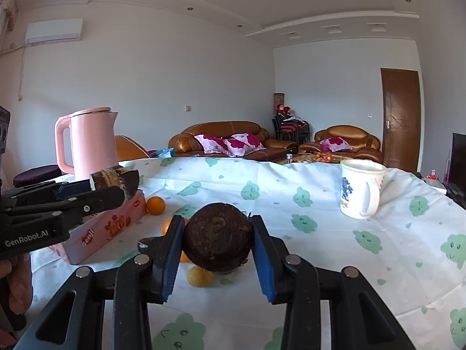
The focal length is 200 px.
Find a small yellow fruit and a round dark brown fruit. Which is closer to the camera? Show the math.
Small yellow fruit: pixel (199, 277), depth ≈ 18.8 cm
Round dark brown fruit: pixel (218, 236), depth ≈ 10.0 cm
Compare the depths: 10.0 < 18.8
Closer to the camera: round dark brown fruit
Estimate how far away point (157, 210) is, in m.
0.365
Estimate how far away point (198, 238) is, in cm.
10.2
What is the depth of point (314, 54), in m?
3.626
